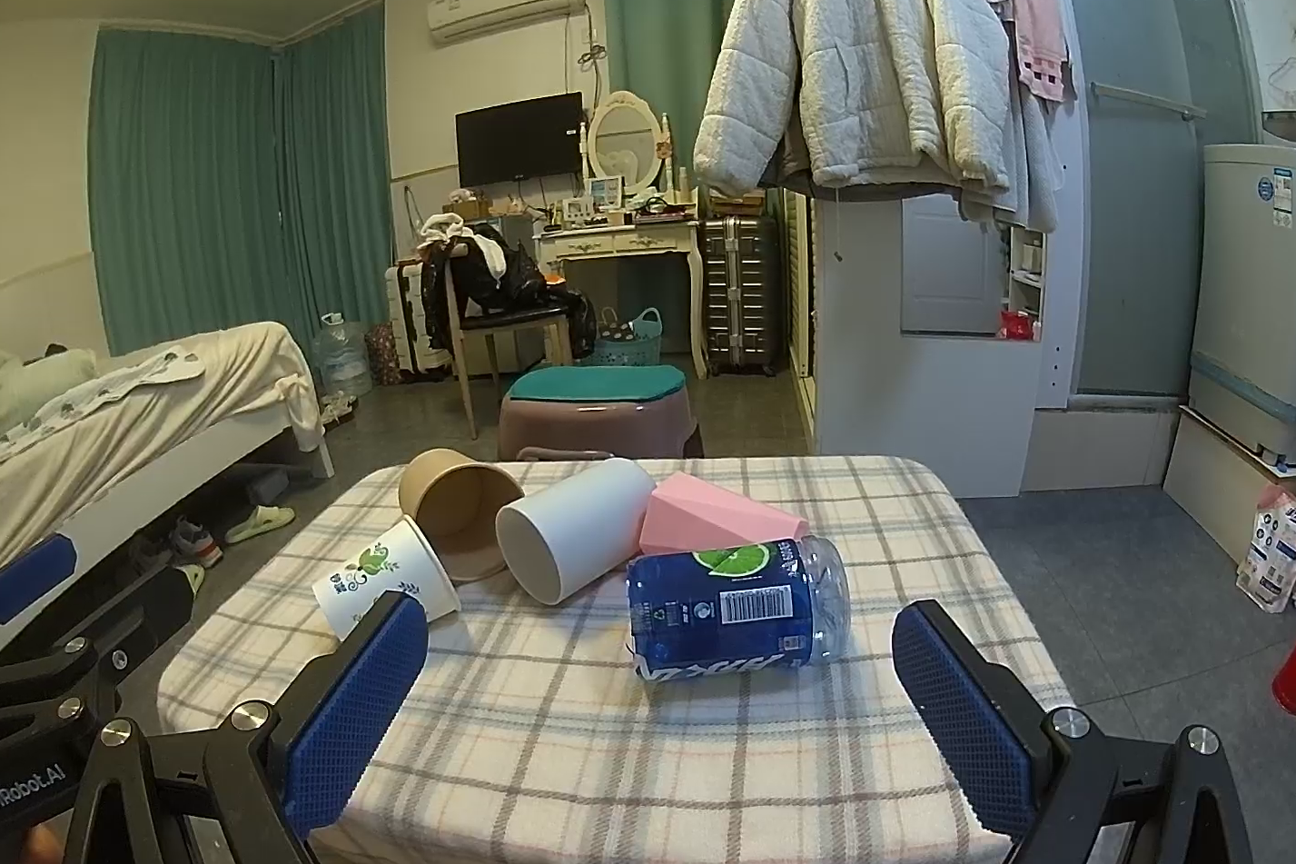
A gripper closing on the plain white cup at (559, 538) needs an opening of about 6.5cm.
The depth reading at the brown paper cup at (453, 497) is 40.9cm.
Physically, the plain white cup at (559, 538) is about 10.4cm in length.
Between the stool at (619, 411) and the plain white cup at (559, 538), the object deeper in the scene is the stool.
